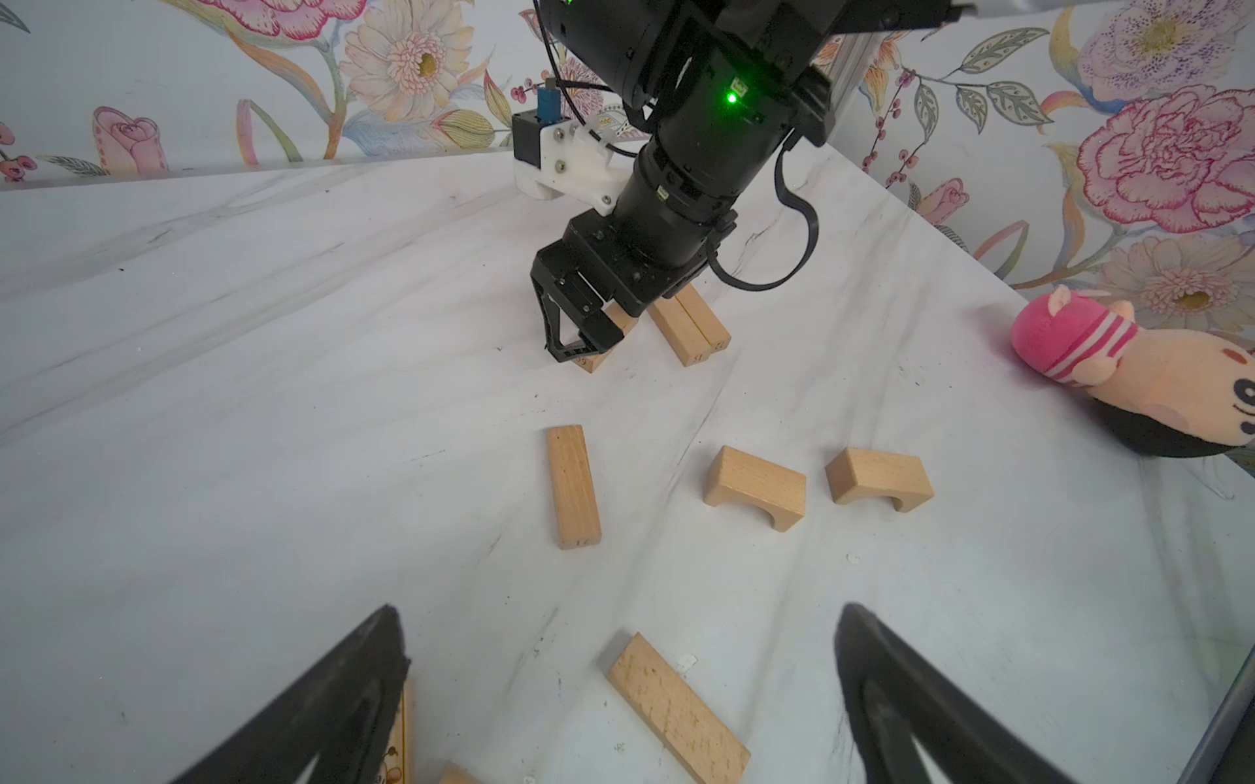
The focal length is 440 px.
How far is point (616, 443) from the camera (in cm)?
32.5
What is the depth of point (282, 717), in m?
0.07
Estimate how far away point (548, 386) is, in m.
0.34
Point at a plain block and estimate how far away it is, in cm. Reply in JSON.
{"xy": [678, 706], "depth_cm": 22.4}
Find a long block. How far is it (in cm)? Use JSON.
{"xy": [574, 485], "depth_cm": 28.5}
